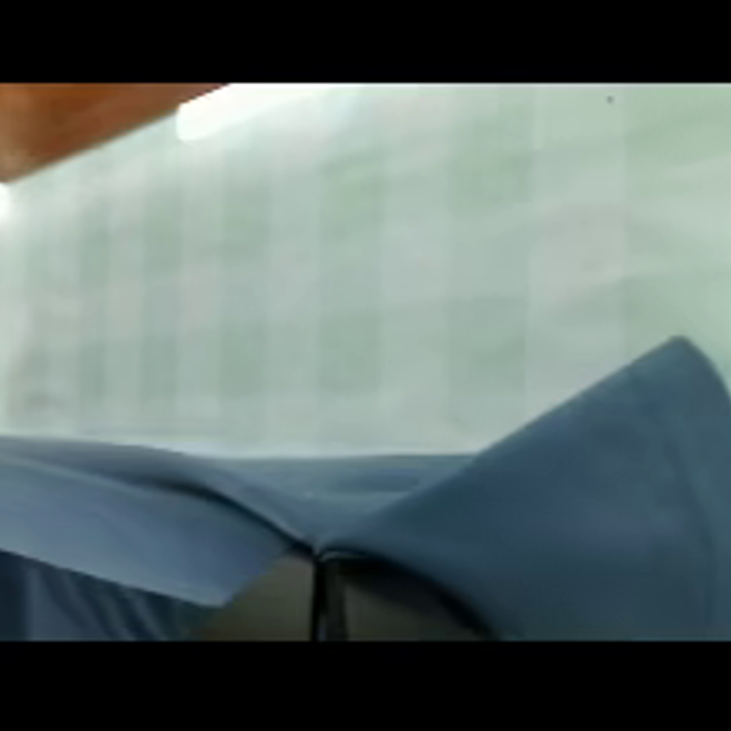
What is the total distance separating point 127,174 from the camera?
52.5cm

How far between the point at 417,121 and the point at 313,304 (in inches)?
4.13

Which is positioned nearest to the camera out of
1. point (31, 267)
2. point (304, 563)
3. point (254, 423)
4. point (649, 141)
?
point (304, 563)

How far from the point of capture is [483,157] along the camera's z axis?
1.158 ft

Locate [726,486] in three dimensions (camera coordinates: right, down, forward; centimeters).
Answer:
(12.9, 4.4, 28.1)

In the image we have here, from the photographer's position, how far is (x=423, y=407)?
36.1 cm

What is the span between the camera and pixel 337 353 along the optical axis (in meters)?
0.397

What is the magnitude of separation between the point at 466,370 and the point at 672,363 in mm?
88

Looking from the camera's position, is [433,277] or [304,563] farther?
[433,277]

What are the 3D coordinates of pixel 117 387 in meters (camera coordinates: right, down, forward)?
(-0.171, 0.015, 0.518)

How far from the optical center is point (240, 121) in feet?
1.494

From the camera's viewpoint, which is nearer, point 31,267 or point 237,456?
point 237,456

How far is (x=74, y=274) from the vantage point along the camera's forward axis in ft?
1.839

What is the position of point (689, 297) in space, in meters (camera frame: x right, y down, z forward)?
(0.120, -0.025, 0.293)

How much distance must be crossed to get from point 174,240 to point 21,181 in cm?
21.9

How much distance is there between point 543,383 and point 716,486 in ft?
0.250

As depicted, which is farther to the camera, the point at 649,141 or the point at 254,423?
the point at 254,423

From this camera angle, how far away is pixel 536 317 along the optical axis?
1.082 feet

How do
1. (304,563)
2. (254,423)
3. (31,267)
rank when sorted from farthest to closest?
1. (31,267)
2. (254,423)
3. (304,563)

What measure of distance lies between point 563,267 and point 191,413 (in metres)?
0.248

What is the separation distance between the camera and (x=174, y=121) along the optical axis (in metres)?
0.497

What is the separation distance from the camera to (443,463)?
0.346 m

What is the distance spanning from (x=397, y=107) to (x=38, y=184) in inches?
13.86
